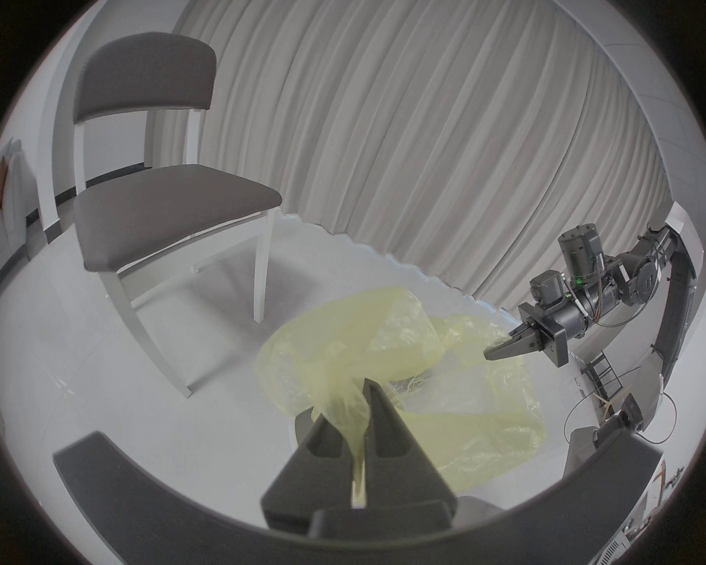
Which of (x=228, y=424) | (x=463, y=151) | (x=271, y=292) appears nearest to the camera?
(x=228, y=424)

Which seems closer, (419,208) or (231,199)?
(231,199)

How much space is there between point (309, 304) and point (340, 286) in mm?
221

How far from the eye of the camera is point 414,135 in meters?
0.942

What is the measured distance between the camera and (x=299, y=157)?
1.091m

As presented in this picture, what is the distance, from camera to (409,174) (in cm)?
107.3

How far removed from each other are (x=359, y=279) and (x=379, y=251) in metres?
0.415

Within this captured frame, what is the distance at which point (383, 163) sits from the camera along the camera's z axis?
1075mm

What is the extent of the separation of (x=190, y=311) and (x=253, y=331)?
0.245 metres

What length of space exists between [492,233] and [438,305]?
662mm

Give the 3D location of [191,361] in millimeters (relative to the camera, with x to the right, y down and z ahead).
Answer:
(-470, 227, 426)

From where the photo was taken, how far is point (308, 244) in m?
1.155

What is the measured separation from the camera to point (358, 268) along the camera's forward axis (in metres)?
1.146

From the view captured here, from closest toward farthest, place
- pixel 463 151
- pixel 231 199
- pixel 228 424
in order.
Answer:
pixel 231 199
pixel 228 424
pixel 463 151

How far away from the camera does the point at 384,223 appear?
1281mm

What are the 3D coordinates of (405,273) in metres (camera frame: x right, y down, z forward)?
(0.381, -0.073, 1.342)

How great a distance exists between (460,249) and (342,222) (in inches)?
35.71

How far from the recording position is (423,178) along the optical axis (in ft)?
3.458

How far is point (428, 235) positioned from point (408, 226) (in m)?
0.161

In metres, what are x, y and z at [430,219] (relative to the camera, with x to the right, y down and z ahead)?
(0.521, -0.431, 1.182)

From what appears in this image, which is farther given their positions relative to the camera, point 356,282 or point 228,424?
point 356,282

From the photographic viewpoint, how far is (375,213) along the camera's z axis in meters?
1.243
